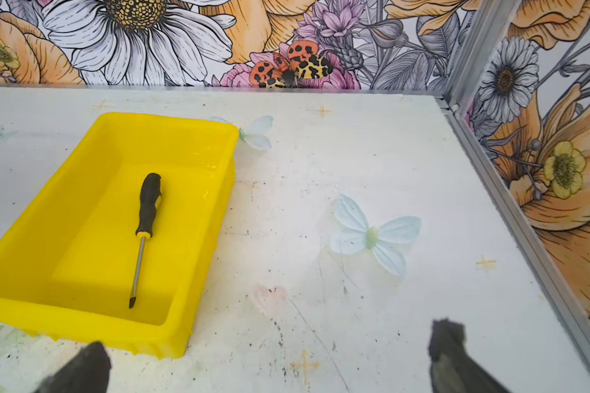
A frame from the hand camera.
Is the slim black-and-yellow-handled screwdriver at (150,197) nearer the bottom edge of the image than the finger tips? No.
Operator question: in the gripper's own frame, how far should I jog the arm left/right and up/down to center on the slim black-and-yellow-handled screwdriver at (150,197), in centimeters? The alignment correction needed for the slim black-and-yellow-handled screwdriver at (150,197) in the gripper frame is 13.6cm left and 11.0cm down.
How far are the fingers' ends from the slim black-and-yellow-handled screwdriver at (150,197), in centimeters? Measured at the fingertips, my distance to the slim black-and-yellow-handled screwdriver at (150,197) is 31.8cm.
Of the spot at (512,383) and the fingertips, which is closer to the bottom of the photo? The spot at (512,383) is nearer the bottom of the photo than the fingertips.
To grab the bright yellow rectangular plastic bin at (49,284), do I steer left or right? The bright yellow rectangular plastic bin at (49,284) is positioned to the gripper's left.
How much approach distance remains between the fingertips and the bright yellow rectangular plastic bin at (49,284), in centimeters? The gripper's remaining advance to be level with the bright yellow rectangular plastic bin at (49,284) is 18.7cm.
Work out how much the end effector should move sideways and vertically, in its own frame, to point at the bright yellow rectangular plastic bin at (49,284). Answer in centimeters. Aligning the claw with the bright yellow rectangular plastic bin at (49,284) in gripper coordinates takes 22.0cm left and 15.7cm down.
